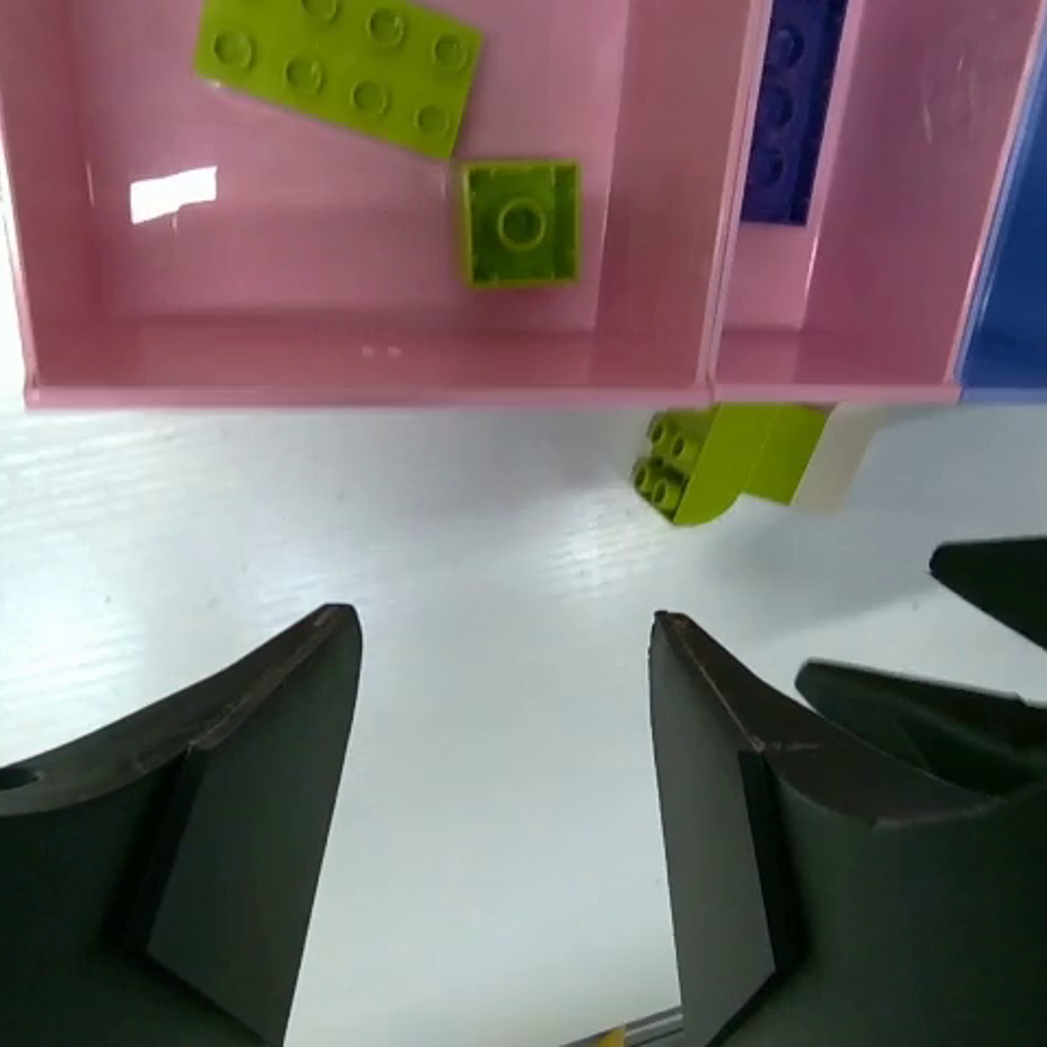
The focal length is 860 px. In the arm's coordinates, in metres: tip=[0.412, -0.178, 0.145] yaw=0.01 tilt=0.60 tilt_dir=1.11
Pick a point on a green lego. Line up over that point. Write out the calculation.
Green lego: pixel (520, 208)
Going straight down, the gripper lands at: (386, 446)
Error right in the picture ≈ 0.036 m
Error up in the picture ≈ 0.069 m
Picture right, in the arm's axes = (cos(yaw), sin(yaw)) = (cos(0.01), sin(0.01)) = (1.000, 0.010)
Picture up, in the arm's axes = (-sin(yaw), cos(yaw)) = (-0.010, 1.000)
Move = error right * picture right + error up * picture up = 0.036 * (1.000, 0.010) + 0.069 * (-0.010, 1.000) = (0.035, 0.069) m
New position = tip + move = (0.412, -0.178) + (0.035, 0.069) = (0.447, -0.109) m
Distance to move = sqrt(0.035^2 + 0.069^2) = 0.077 m
Already lined up (within 0.02 m)? 0.077 >= 0.02, so no
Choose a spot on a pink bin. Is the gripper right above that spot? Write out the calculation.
Pink bin: pixel (225, 249)
Going straight down, the gripper lands at: (386, 446)
Error right in the picture ≈ -0.040 m
Error up in the picture ≈ 0.058 m
Picture right, in the arm's axes = (cos(yaw), sin(yaw)) = (cos(0.01), sin(0.01)) = (1.000, 0.010)
Picture up, in the arm's axes = (-sin(yaw), cos(yaw)) = (-0.010, 1.000)
Move = error right * picture right + error up * picture up = -0.040 * (1.000, 0.010) + 0.058 * (-0.010, 1.000) = (-0.041, 0.058) m
New position = tip + move = (0.412, -0.178) + (-0.041, 0.058) = (0.371, -0.120) m
Distance to move = sqrt((-0.041)^2 + 0.058^2) = 0.071 m
Lined up (within 0.02 m)? 0.071 >= 0.02, so no
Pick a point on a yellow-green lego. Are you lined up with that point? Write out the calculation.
Yellow-green lego: pixel (714, 456)
Going straight down, the gripper lands at: (386, 446)
Error right in the picture ≈ 0.097 m
Error up in the picture ≈ -0.003 m
Picture right, in the arm's axes = (cos(yaw), sin(yaw)) = (cos(0.01), sin(0.01)) = (1.000, 0.010)
Picture up, in the arm's axes = (-sin(yaw), cos(yaw)) = (-0.010, 1.000)
Move = error right * picture right + error up * picture up = 0.097 * (1.000, 0.010) + (-0.003) * (-0.010, 1.000) = (0.097, -0.002) m
New position = tip + move = (0.412, -0.178) + (0.097, -0.002) = (0.509, -0.180) m
Distance to move = sqrt(0.097^2 + (-0.002)^2) = 0.097 m
Lined up (within 0.02 m)? 0.097 >= 0.02, so no
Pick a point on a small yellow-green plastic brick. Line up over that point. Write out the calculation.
Small yellow-green plastic brick: pixel (376, 66)
Going straight down, the gripper lands at: (386, 446)
Error right in the picture ≈ -0.001 m
Error up in the picture ≈ 0.101 m
Picture right, in the arm's axes = (cos(yaw), sin(yaw)) = (cos(0.01), sin(0.01)) = (1.000, 0.010)
Picture up, in the arm's axes = (-sin(yaw), cos(yaw)) = (-0.010, 1.000)
Move = error right * picture right + error up * picture up = -0.001 * (1.000, 0.010) + 0.101 * (-0.010, 1.000) = (-0.002, 0.101) m
New position = tip + move = (0.412, -0.178) + (-0.002, 0.101) = (0.410, -0.077) m
Distance to move = sqrt((-0.002)^2 + 0.101^2) = 0.101 m
Already lined up (within 0.02 m)? 0.101 >= 0.02, so no
